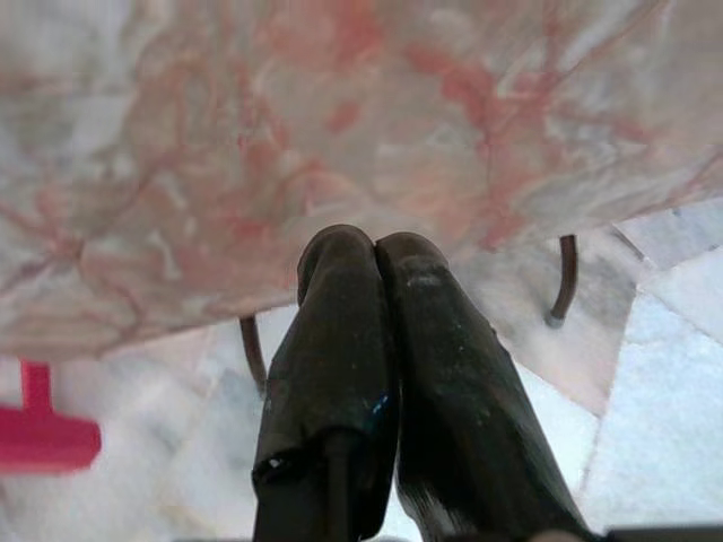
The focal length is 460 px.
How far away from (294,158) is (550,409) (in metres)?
0.630

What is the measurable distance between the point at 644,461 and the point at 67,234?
792 mm

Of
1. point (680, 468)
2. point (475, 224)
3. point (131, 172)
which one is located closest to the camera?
point (131, 172)

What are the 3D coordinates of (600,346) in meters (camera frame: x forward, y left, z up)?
(0.730, -0.402, -0.131)

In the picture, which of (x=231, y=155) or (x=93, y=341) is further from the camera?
(x=93, y=341)

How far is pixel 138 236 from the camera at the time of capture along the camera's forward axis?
0.897ft

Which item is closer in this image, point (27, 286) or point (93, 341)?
point (27, 286)

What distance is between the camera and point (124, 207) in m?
0.248

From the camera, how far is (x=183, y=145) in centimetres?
21.8

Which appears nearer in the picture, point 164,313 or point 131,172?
point 131,172

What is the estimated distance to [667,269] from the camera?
2.572 feet

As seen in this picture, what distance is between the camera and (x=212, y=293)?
356 mm

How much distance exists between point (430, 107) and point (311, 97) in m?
0.063

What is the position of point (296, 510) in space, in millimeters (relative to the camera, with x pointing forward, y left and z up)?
(74, 10, -41)

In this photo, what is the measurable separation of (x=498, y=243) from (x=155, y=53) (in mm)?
295

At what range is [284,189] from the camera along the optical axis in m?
0.258

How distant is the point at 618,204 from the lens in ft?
1.244

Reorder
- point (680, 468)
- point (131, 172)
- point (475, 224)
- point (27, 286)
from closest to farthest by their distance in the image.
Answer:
point (131, 172) → point (27, 286) → point (475, 224) → point (680, 468)

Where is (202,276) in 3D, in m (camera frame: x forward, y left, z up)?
(0.328, 0.111, -0.007)

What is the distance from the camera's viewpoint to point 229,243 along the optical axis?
0.986 ft

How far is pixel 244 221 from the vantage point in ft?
0.920

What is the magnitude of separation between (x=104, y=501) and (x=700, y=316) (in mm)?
990

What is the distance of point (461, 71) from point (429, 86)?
16 mm
